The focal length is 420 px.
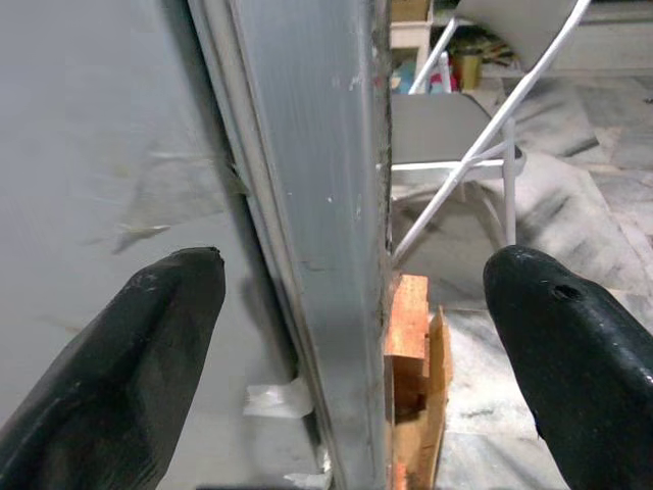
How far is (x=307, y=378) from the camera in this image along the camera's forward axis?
0.198 m

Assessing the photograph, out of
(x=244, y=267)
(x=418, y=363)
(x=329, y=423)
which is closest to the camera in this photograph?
(x=244, y=267)

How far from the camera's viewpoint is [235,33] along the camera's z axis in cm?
9.2

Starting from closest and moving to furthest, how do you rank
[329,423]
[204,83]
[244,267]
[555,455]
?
[555,455], [204,83], [244,267], [329,423]

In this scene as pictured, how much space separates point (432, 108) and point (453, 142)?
0.495 feet

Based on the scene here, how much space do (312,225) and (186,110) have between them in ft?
0.154

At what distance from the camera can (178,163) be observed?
11.6cm

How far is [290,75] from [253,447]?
223mm

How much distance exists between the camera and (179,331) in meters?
0.074

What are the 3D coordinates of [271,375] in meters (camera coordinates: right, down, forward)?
(-0.028, 0.061, 0.195)

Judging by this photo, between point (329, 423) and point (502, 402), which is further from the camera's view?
point (502, 402)

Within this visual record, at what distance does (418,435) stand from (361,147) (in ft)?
2.563

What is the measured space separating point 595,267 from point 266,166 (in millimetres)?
1138

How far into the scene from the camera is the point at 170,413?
7.2 centimetres

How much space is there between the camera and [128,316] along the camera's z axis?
6.7 cm

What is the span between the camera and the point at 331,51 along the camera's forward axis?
0.308ft

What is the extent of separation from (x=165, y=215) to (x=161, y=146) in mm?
24

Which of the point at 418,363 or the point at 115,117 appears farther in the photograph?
the point at 418,363

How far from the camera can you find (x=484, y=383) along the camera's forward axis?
85.2cm

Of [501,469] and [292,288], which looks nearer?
[292,288]

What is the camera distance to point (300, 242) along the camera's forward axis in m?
0.131

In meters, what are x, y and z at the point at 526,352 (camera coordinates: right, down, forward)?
(0.039, 0.021, 0.083)

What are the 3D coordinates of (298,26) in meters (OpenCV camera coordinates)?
(-0.007, -0.047, 0.090)
